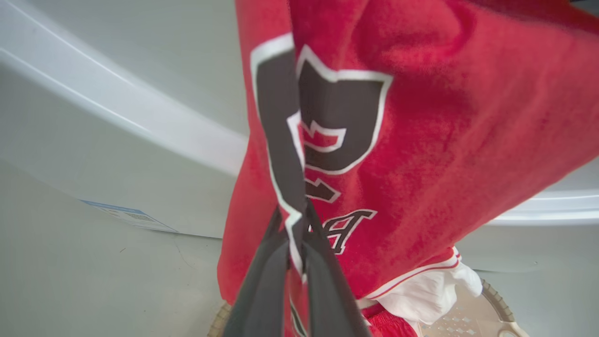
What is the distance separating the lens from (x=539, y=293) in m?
0.34

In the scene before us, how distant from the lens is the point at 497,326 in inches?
7.68

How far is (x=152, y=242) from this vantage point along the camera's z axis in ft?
0.99

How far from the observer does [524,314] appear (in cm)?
32.9
